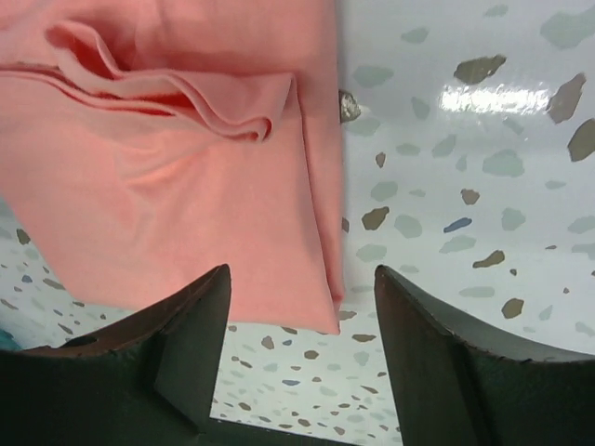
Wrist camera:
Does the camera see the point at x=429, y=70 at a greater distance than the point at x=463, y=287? No.
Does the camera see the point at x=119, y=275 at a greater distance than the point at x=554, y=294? Yes.
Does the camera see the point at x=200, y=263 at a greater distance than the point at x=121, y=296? No.
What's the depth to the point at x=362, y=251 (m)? About 0.233 m.
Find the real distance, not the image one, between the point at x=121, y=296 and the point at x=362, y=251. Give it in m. About 0.187 m.
